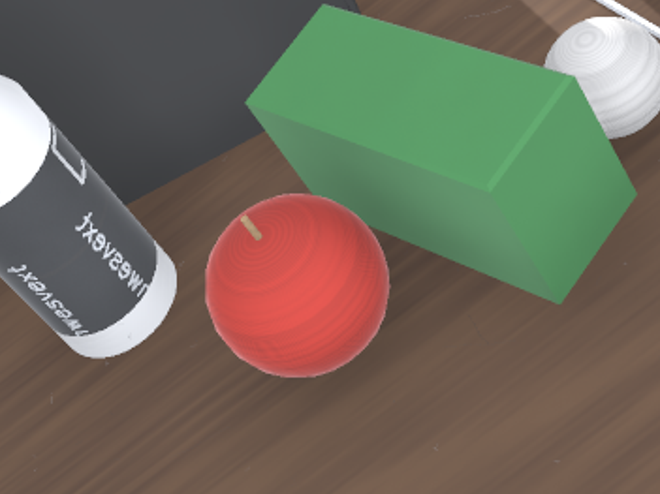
* **range to the block near [448, 147]:** 50.7 cm.
* **distance camera to point [322, 312]:** 52.3 cm.
* **further back: point [252, 154] or point [309, 200]:** Point [252, 154].
* **the block near [448, 147] → point [412, 453] length:** 9.6 cm.
